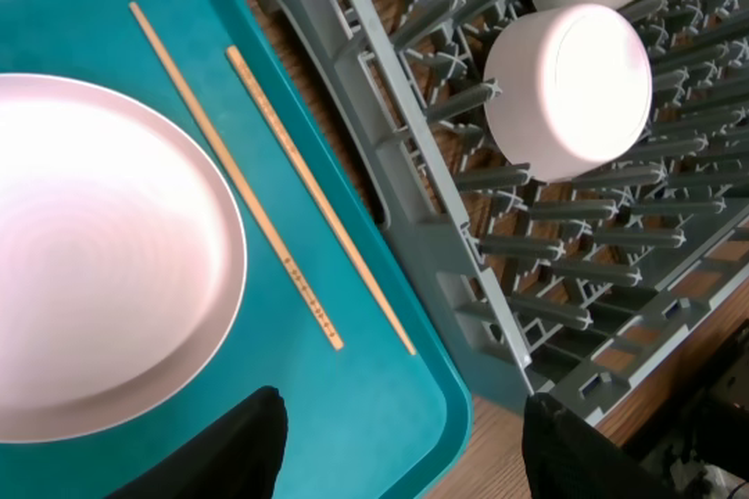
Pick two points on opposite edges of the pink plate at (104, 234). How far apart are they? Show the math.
Physical size ≈ 18.0 cm
Opposite edges: (103, 89), (103, 427)
Apparent size = 427 - 89 = 338 px
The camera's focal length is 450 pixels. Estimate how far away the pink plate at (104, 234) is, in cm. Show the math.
Distance from the camera = focal length * physical size / apparent size = 450 * 18.0 / 338 = 24.0 cm
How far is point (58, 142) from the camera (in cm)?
23.7
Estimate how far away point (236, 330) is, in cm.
28.5
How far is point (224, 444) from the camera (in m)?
0.067
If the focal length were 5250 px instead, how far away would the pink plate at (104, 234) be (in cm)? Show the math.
Distance from the camera = focal length * physical size / apparent size = 5250 * 18.0 / 338 = 279.6 cm
